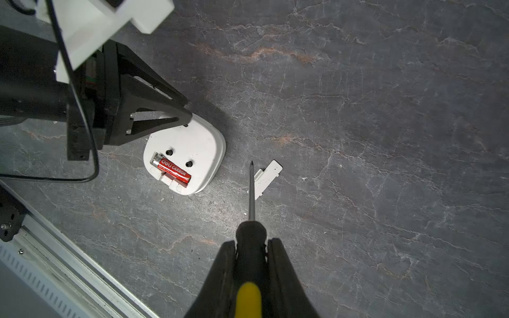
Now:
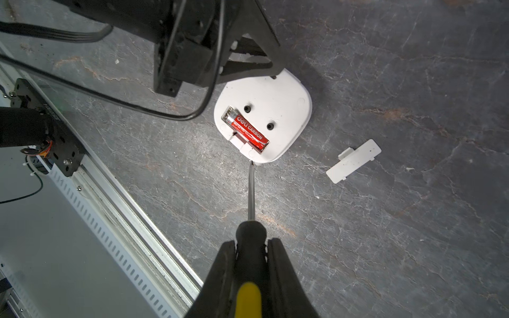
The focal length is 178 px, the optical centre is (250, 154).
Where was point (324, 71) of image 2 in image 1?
[231, 113]
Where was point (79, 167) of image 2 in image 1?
[21, 228]
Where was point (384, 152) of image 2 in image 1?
[284, 168]
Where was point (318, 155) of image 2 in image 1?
[239, 179]
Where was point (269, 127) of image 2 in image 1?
[187, 165]
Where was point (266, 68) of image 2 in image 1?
[173, 121]
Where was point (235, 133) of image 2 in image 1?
[164, 173]
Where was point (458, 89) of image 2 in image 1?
[321, 117]
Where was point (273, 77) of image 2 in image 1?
[186, 125]
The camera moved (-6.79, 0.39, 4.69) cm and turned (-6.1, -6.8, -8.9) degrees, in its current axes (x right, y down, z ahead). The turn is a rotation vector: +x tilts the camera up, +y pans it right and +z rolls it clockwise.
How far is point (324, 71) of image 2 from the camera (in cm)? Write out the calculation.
Match in image 1: (231, 113)
Lens distortion: small, but non-square pixels can throw off triangulation
Depth by eye ≈ 19.5 cm
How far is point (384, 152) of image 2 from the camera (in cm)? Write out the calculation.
Match in image 1: (284, 168)
Lens distortion: small
Corrected for the turn = (284, 168) rotated by (6.1, 6.8, 8.9) degrees = (305, 156)
Parallax in x = 305 - 384 = -79 px
Pixels from centre = 305 - 250 = 55 px
Depth = (focal length · move right - pixels from centre · move ahead) / parallax = (178 · (-6.79) - 55 · 4.69) / (-79) = (-1208.62 - 257.95) / (-79) = -1466.57 / (-79) = 18.6 cm
